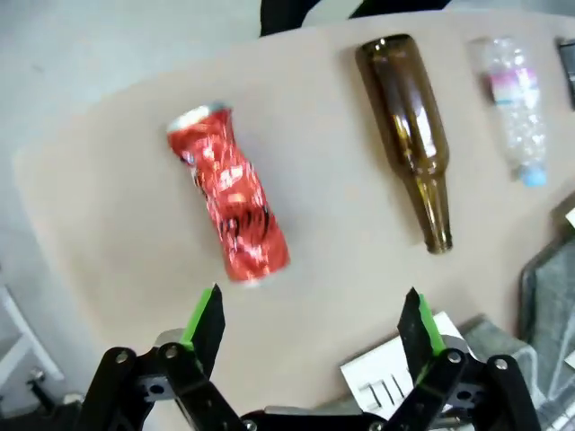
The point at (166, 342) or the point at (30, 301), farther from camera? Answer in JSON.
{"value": "point at (30, 301)"}
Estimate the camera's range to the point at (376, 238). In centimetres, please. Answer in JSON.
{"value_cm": 30.1}
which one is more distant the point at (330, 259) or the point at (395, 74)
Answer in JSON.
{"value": "point at (330, 259)"}
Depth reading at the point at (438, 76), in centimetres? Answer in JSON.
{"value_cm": 28.3}
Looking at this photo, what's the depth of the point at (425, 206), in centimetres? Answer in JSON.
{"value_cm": 26.4}
